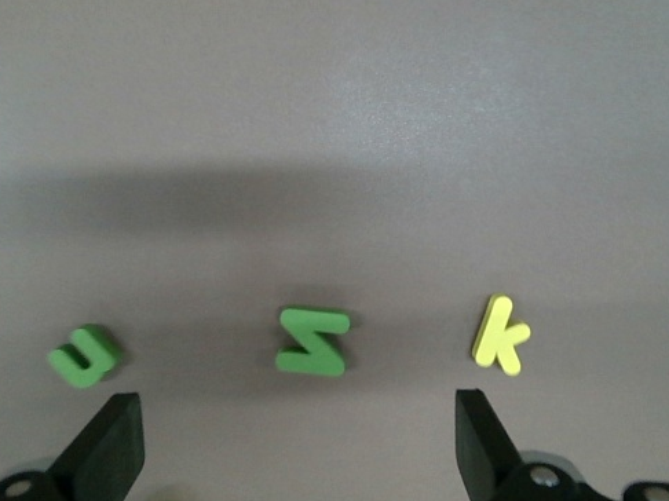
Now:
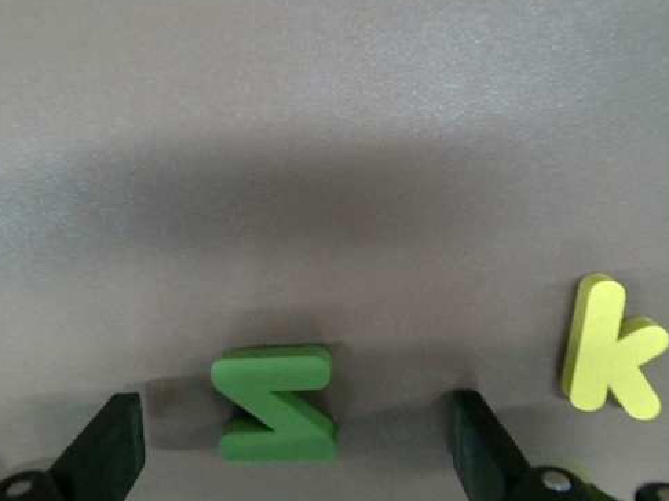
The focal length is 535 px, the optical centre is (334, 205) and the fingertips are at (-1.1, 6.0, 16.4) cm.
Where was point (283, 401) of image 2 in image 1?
[319, 337]
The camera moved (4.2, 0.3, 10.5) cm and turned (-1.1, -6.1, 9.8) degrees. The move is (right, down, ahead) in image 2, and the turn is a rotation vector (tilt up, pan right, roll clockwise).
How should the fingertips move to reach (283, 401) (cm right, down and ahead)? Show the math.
Match in image 1: (319, 337)
Lens distortion: small
Corrected for the turn = (319, 337) rotated by (1.1, 6.1, -9.8) degrees = (398, 323)
Shift in x = 398 - 283 = 115 px
Pixels from centre = 398 - 334 = 64 px
Depth = (focal length × move right - pixels from centre × move ahead) / shift = (535 × 4.2 - 64 × 10.5) / 115 = (2247 - 672) / 115 = 1575 / 115 = 13.7 cm
Right of the camera = (x - centre x) × depth / focal length = (283 - 334) × 13.7 / 535 = -1.3 cm
Down from the camera = (y - centre y) × depth / focal length = (401 - 205) × 13.7 / 535 = 5.0 cm
From the fingertips = (right, down, depth) - fingertips = (-1.3, 5.0, 13.7) - (-1.1, 6.0, 16.4) = (-0.2, -1.0, -2.7) cm
Would closing now pinch that exact spot? maybe
